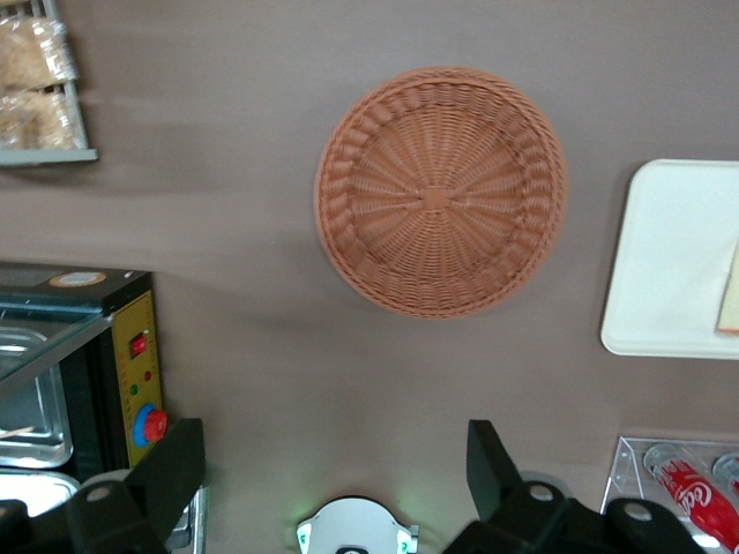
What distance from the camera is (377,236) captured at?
0.581 metres

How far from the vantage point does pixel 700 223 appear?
577 mm

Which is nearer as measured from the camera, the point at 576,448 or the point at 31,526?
the point at 31,526

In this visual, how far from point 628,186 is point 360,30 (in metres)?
0.383

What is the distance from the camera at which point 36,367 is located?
0.405 metres

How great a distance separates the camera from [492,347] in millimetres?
640

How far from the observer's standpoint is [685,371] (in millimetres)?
642

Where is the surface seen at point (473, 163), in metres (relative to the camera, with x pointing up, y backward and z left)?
(0.146, -0.546, -0.124)

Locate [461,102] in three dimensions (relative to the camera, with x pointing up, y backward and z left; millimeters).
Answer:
(211, -520, -103)

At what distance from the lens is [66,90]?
0.522 meters

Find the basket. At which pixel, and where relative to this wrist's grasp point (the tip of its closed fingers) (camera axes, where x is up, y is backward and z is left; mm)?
(441,193), offset (164, -395, -98)

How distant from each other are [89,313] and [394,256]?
0.365 metres

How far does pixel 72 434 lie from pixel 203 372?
6.87 inches

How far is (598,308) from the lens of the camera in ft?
2.025

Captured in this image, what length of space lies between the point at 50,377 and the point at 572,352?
0.691 metres

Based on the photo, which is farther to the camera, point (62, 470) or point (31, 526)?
point (62, 470)

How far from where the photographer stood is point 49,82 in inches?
20.18

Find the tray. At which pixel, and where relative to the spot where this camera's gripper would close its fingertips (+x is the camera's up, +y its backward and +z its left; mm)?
[671, 260], offset (83, -429, -410)

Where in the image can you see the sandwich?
(730,293)

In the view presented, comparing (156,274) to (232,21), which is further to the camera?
(156,274)
